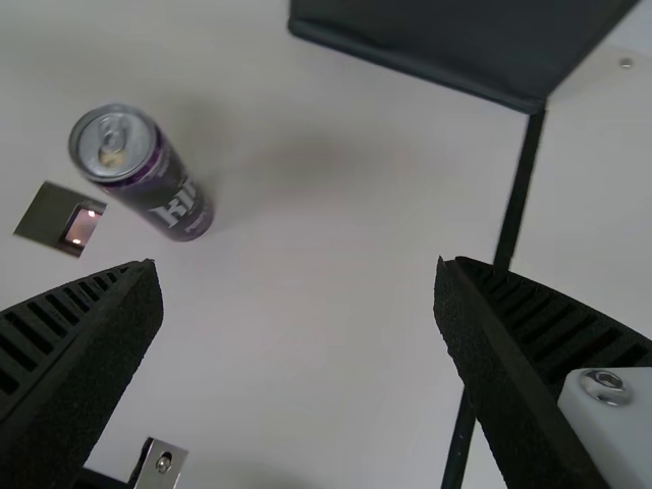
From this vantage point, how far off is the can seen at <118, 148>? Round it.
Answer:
25 centimetres
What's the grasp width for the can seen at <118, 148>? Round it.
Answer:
5 centimetres
